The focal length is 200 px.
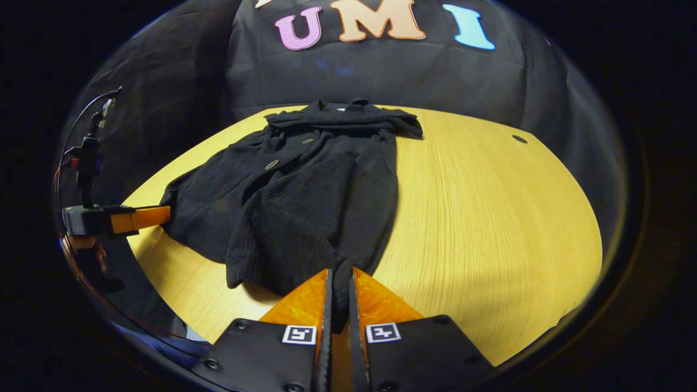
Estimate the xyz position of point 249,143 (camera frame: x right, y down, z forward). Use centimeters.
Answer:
(-19.5, -12.5, 34.7)

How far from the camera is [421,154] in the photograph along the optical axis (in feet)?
0.987

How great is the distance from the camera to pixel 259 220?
16.0 centimetres

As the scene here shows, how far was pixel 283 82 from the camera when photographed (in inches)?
30.34

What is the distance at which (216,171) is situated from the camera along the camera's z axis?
269mm

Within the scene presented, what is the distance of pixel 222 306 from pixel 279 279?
2.50 inches

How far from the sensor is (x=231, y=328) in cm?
5.3

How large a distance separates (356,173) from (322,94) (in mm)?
728

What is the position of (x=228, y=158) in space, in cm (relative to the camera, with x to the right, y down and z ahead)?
(-20.7, -7.9, 29.3)

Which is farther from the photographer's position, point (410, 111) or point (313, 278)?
point (410, 111)

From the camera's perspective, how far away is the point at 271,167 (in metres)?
0.242

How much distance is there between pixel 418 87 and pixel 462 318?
0.819 metres

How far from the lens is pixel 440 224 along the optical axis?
18.3cm

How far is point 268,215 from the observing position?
0.166 meters

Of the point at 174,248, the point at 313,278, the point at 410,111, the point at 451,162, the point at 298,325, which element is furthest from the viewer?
the point at 410,111

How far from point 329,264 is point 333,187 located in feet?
0.320

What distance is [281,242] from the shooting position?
156 mm

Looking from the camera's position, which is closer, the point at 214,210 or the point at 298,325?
the point at 298,325

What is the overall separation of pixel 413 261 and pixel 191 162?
0.481 m

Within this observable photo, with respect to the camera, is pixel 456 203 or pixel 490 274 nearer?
pixel 490 274

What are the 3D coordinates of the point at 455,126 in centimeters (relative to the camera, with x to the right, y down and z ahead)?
(28.5, -21.4, 43.9)

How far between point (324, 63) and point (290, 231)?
857mm

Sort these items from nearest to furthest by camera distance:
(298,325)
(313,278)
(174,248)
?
1. (298,325)
2. (313,278)
3. (174,248)
